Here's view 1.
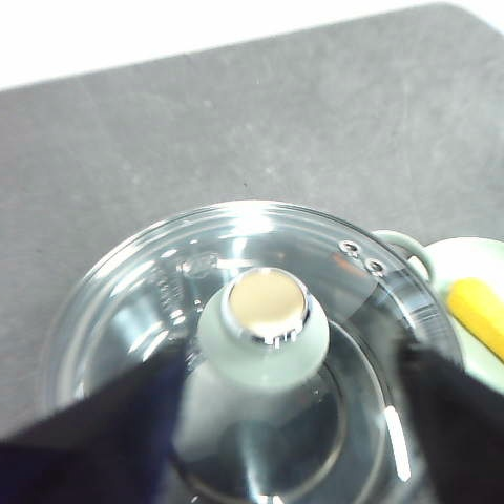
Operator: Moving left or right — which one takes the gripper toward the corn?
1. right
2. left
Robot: 1. right
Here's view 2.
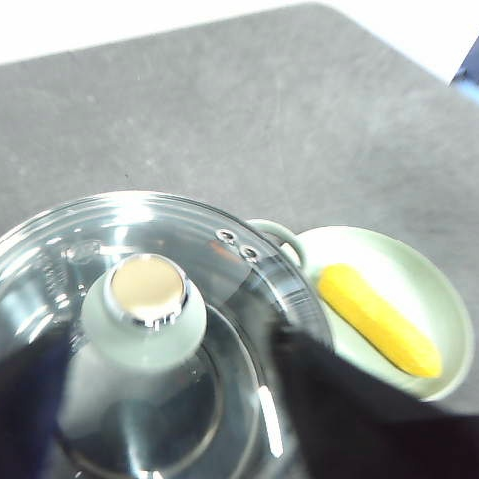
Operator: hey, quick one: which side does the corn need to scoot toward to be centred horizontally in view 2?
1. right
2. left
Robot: 2. left
